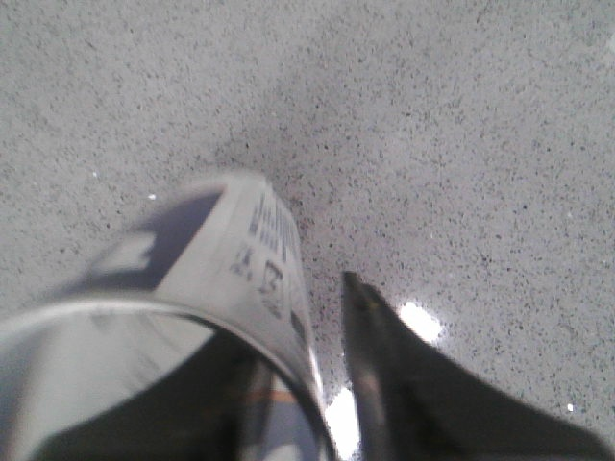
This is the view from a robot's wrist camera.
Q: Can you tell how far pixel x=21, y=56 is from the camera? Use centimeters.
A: 33.5 centimeters.
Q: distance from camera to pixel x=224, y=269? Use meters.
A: 0.137 meters.
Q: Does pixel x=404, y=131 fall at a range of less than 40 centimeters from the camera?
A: Yes.
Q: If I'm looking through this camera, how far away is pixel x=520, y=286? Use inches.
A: 11.8 inches.
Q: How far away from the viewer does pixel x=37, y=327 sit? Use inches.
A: 5.8 inches.
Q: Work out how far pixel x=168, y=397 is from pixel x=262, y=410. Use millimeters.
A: 22 millimeters.
